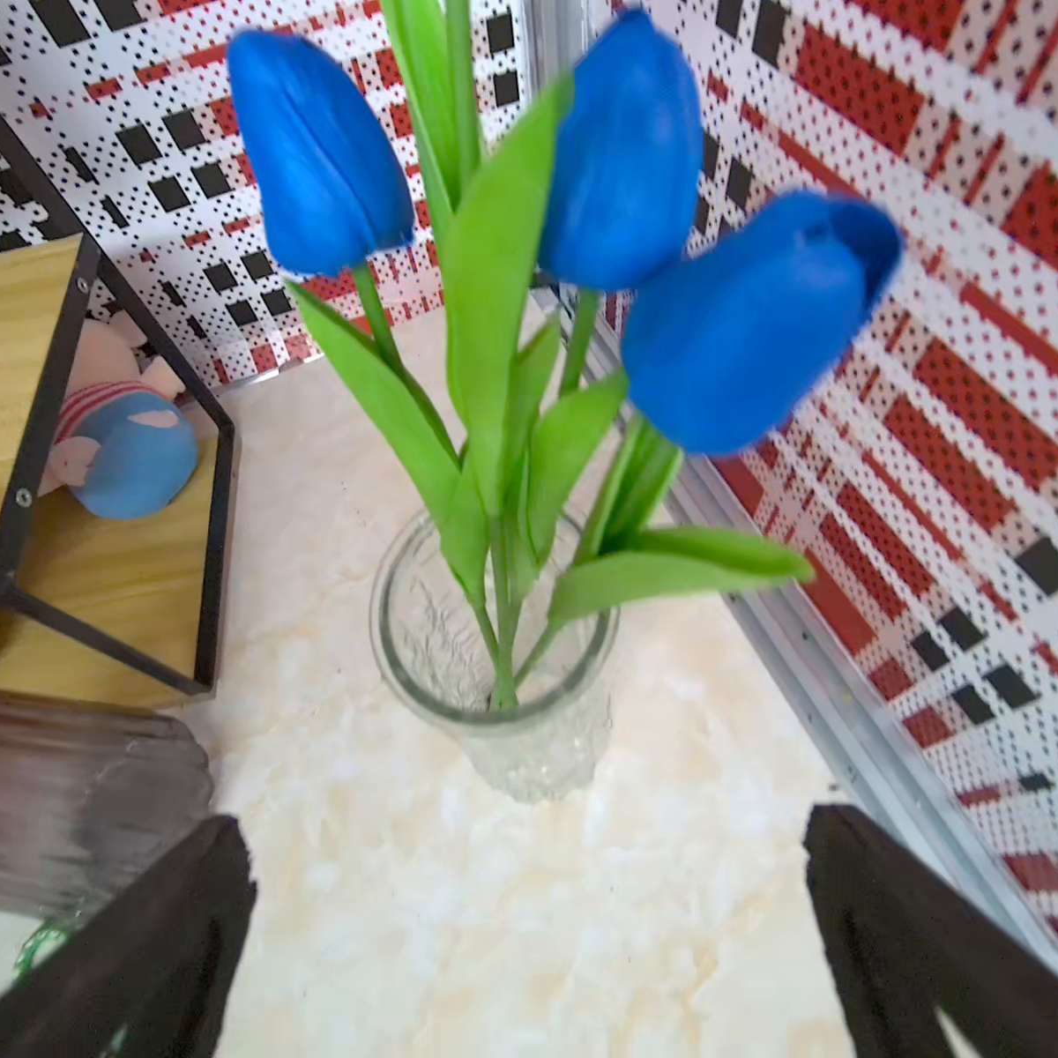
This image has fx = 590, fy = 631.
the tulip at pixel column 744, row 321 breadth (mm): 27
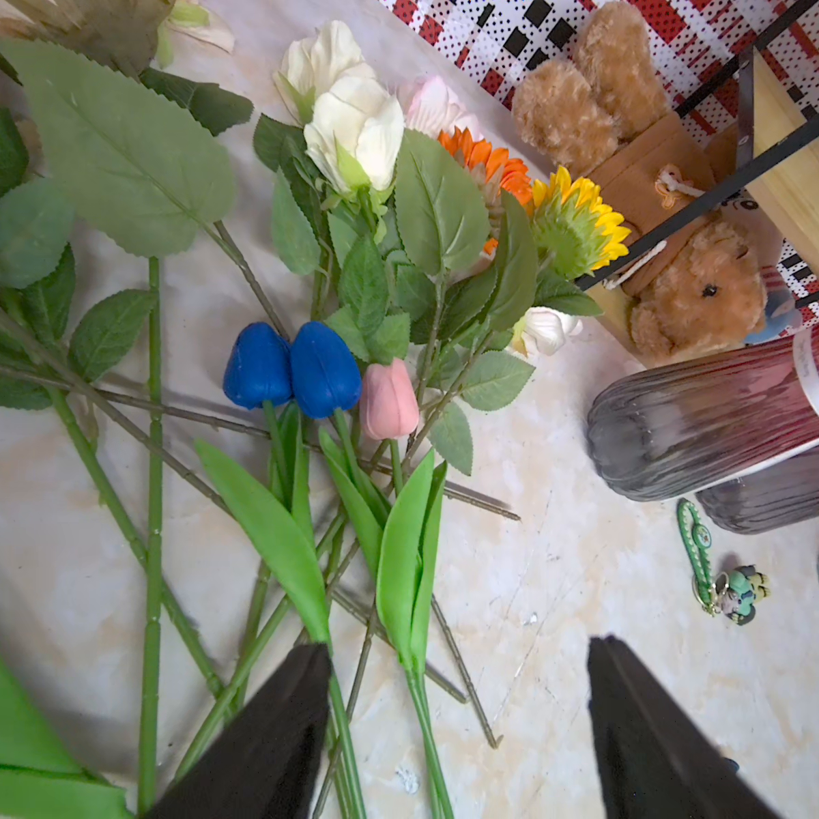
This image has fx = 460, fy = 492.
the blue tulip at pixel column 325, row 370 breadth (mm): 32
